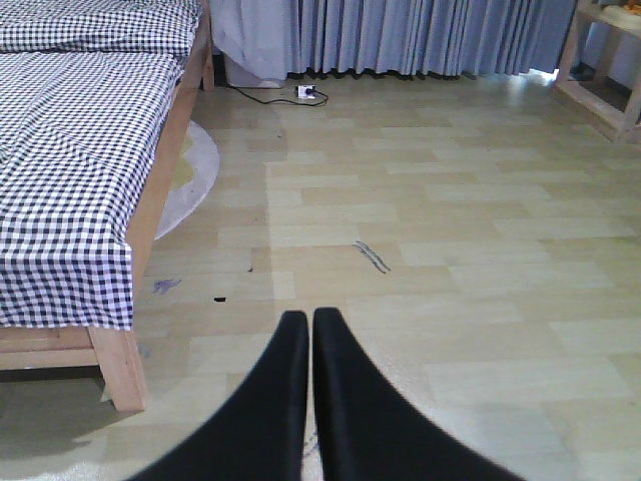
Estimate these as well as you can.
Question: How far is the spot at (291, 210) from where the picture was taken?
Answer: 72.8in

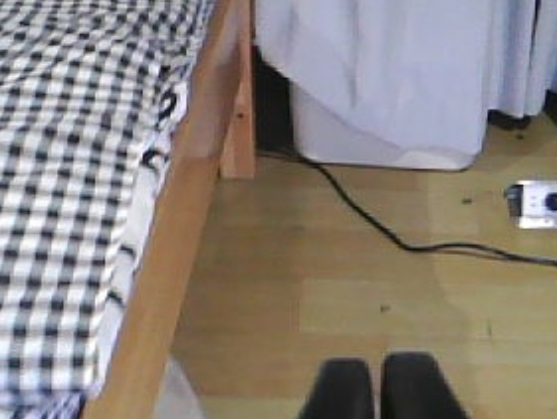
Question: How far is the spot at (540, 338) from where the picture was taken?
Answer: 56.6in

